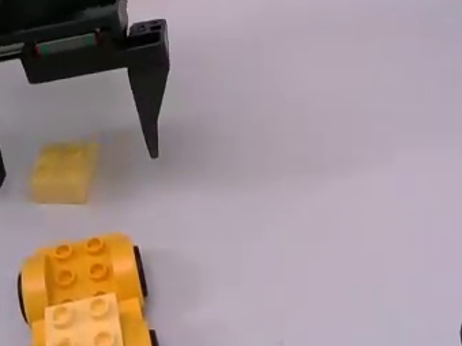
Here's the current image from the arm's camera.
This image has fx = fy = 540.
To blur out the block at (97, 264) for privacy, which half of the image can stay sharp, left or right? right
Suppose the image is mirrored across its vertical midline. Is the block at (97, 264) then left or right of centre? right
